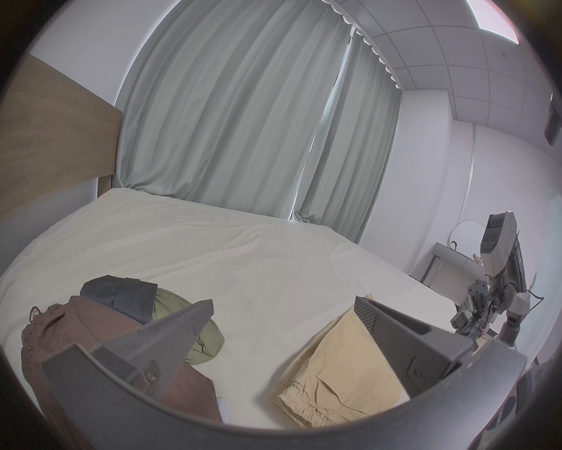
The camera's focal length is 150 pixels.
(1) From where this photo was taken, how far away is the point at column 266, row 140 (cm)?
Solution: around 106.8 cm
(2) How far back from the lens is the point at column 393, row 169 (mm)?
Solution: around 1794 mm
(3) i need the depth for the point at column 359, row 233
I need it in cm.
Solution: around 211.1 cm
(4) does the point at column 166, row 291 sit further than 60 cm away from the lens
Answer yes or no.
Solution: no
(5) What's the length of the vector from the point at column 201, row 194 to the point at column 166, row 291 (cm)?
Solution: around 91.3 cm
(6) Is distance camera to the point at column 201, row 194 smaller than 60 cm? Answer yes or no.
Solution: no
